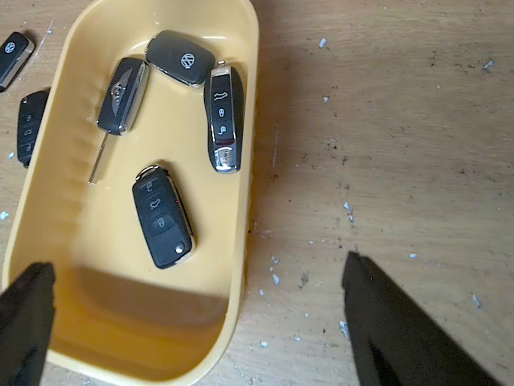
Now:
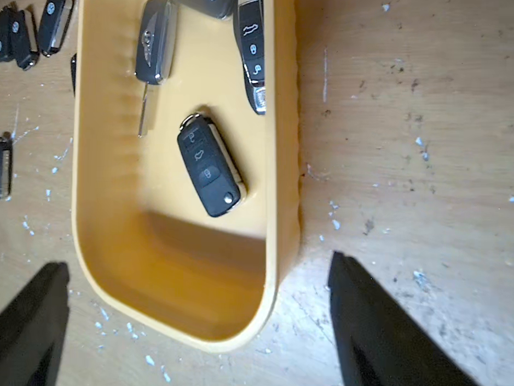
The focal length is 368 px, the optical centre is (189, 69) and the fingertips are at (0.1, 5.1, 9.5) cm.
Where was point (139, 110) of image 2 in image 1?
[94, 158]
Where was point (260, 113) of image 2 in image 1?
[220, 171]
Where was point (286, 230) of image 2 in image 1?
[242, 269]
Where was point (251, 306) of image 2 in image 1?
[202, 348]
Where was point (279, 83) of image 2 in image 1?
[251, 144]
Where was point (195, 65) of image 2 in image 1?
[157, 123]
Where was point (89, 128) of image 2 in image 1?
[45, 165]
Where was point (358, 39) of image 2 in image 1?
[303, 119]
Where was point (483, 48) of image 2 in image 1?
[391, 138]
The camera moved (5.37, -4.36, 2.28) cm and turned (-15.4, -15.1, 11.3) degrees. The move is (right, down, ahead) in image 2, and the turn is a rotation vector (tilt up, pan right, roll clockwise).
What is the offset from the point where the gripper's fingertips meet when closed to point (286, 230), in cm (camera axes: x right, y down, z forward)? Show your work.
Match in image 1: (242, 269)
Lens distortion: small
Corrected for the turn = (242, 269) rotated by (15.4, 15.1, -11.3) degrees = (366, 143)
Shift in y = 143 - 230 = -87 px
Pixels from centre = 143 - 69 = 74 px
Depth = (focal length × move down - pixels from centre × move ahead) / shift = (368 × (-4.36) - 74 × 2.28) / (-87) = (-1604.48 - 168.72) / (-87) = -1773.2 / (-87) = 20.4 cm
Right of the camera ≈ 5.3 cm
Down from the camera ≈ 8.2 cm
Offset = (right, down, depth) - fingertips = (5.3, 8.2, 20.4) - (0.1, 5.1, 9.5) = (5.2, 3.1, 10.9) cm
Between the fingers? no
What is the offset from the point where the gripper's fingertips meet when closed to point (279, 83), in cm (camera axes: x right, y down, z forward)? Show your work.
Match in image 1: (251, 144)
Lens distortion: small
Corrected for the turn = (251, 144) rotated by (15.4, 15.1, -11.3) degrees = (361, 22)
Shift in x = 361 - 279 = 82 px
Pixels from centre = 361 - 189 = 172 px
Depth = (focal length × move right - pixels from centre × move ahead) / shift = (368 × 5.37 - 172 × 2.28) / 82 = (1976.16 - 392.16) / 82 = 1584 / 82 = 19.3 cm
Right of the camera = (x - centre x) × depth / focal length = (279 - 189) × 19.3 / 368 = 4.7 cm
Down from the camera = (y - centre y) × depth / focal length = (83 - 69) × 19.3 / 368 = 0.7 cm
Offset = (right, down, depth) - fingertips = (4.7, 0.7, 19.3) - (0.1, 5.1, 9.5) = (4.6, -4.4, 9.8) cm
Between the fingers? no
